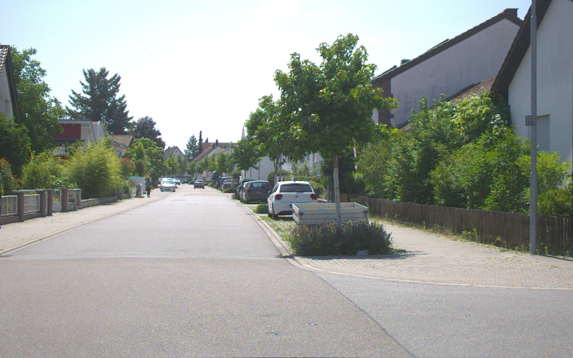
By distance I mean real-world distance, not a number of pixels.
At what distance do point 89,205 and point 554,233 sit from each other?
33856 mm

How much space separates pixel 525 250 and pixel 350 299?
8.58 m

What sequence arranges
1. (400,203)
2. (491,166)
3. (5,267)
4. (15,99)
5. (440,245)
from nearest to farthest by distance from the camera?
(5,267)
(440,245)
(491,166)
(400,203)
(15,99)

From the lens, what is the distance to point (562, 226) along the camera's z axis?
64.0 ft

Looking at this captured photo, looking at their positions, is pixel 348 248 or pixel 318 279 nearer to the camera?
pixel 318 279

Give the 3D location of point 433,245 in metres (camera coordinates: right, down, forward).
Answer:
(3.52, 1.65, 24.10)

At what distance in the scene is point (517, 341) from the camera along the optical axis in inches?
389

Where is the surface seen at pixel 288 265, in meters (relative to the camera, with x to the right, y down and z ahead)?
(0.08, 1.73, 19.68)

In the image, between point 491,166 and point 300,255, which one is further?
point 491,166

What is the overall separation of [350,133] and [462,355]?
1267 cm

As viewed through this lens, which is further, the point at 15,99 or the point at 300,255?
the point at 15,99

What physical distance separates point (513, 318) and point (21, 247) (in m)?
15.6

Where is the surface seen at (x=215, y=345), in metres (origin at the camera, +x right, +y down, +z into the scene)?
(-0.63, 1.55, 9.35)

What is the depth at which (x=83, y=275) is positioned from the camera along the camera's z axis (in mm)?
16893

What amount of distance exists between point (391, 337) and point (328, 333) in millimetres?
684

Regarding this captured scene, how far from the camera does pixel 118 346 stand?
930cm

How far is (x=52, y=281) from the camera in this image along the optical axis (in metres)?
15.9

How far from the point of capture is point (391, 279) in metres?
16.7

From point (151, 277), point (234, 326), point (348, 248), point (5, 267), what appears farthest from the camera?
point (348, 248)

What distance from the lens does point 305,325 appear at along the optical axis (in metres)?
10.7

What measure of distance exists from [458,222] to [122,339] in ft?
58.4

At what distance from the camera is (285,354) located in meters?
8.97

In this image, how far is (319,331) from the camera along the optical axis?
10280mm
